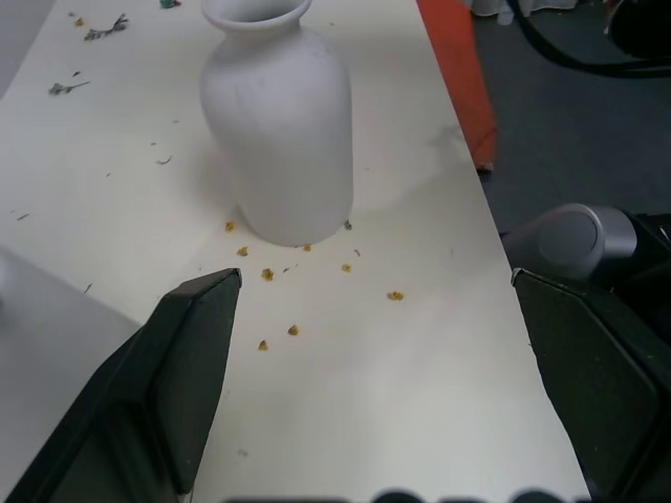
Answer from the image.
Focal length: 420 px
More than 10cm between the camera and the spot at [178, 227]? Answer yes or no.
Yes.

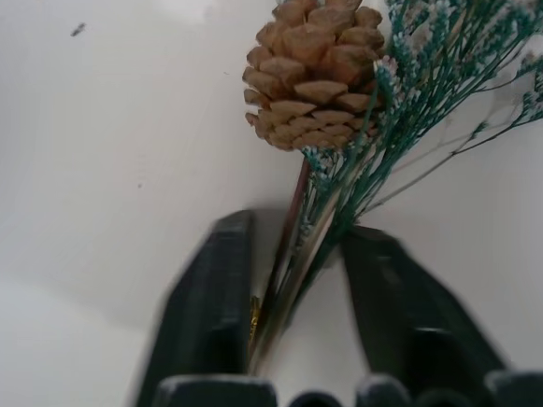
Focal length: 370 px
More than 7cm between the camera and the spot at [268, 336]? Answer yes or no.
Yes.

